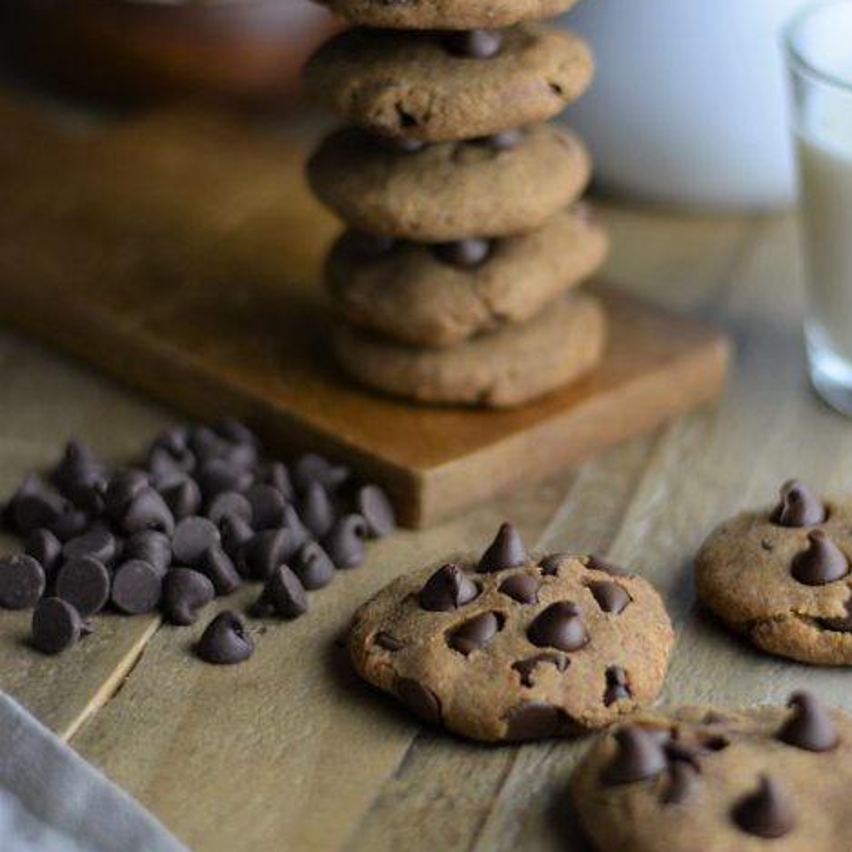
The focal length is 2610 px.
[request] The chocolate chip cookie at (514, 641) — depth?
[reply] 49.4 centimeters
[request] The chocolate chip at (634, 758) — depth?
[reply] 45.8 centimeters
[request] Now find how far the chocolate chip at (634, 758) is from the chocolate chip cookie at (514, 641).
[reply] 4.5 centimeters
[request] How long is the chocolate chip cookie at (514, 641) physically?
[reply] 6.1 centimeters
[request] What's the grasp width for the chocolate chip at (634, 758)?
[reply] 1.0 centimeters
